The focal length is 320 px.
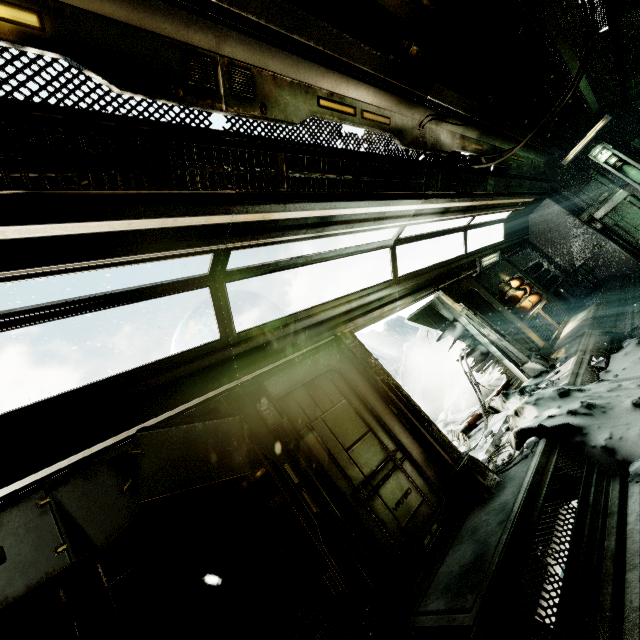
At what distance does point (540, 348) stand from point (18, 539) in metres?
9.10

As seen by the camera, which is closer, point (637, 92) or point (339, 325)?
point (339, 325)

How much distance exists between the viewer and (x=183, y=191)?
2.47 metres

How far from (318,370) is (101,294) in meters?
2.64

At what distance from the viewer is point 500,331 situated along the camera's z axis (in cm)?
696

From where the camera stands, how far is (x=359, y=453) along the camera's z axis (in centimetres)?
385

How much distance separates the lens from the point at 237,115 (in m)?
2.68

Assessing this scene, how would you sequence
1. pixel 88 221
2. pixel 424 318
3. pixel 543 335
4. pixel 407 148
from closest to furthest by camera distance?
pixel 88 221, pixel 407 148, pixel 424 318, pixel 543 335

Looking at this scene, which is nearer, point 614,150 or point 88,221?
point 88,221

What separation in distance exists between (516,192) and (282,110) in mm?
8774

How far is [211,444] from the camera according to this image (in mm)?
3146

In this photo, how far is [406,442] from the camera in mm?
4211

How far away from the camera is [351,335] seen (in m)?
4.92

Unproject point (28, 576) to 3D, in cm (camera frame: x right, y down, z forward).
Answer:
(-197, 173, 216)

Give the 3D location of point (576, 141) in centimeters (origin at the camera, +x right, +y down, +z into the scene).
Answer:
(909, -633, 1134)

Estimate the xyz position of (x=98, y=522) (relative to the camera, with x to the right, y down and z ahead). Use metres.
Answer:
(-1.71, 1.56, 2.47)

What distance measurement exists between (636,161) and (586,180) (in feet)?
4.35

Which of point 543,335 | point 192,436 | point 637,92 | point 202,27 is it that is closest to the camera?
point 202,27

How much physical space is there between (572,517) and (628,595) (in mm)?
806

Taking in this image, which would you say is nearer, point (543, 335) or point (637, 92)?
point (543, 335)

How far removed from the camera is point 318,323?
4605 millimetres

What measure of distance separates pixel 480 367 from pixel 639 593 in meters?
5.14

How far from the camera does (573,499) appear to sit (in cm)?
349
